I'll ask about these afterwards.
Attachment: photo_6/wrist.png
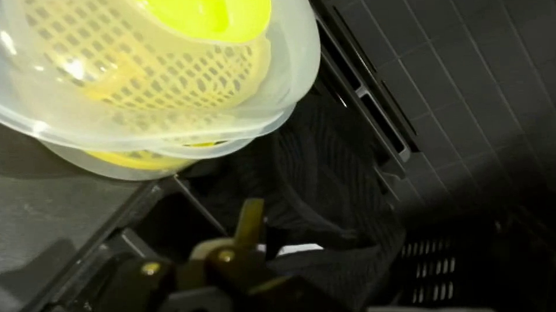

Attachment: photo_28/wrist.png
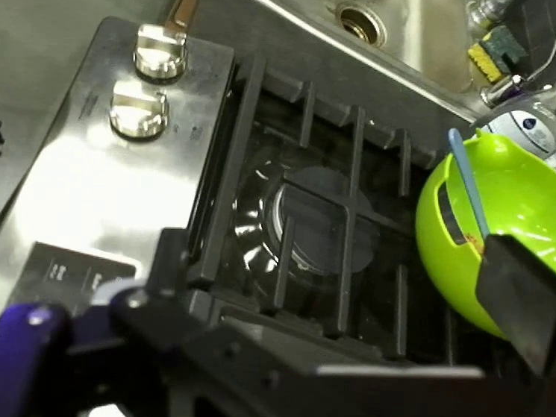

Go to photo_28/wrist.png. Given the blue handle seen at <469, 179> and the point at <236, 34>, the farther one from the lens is the point at <236, 34>.
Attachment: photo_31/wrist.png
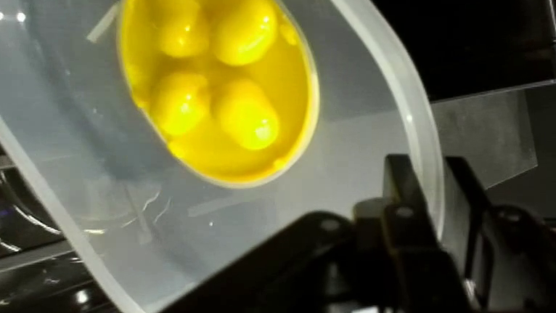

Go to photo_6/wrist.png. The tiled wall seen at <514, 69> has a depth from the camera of 54.4 centimetres.
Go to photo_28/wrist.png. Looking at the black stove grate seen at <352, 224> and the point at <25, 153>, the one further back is the point at <25, 153>.
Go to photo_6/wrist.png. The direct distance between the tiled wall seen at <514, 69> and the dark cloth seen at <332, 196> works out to 34.5 centimetres.
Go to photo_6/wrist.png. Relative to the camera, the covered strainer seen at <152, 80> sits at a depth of 21.3 centimetres.
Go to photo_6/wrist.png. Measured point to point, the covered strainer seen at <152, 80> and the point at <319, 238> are 17.8 centimetres apart.
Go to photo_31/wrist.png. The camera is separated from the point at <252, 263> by 10.8 centimetres.
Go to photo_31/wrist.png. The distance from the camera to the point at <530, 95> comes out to 103.2 centimetres.
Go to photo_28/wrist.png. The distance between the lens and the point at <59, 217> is 41.4 centimetres.
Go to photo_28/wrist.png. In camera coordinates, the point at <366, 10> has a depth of 105.6 centimetres.
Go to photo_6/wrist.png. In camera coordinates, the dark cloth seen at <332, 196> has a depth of 37.1 centimetres.
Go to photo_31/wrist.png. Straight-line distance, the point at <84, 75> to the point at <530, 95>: 98.0 centimetres.
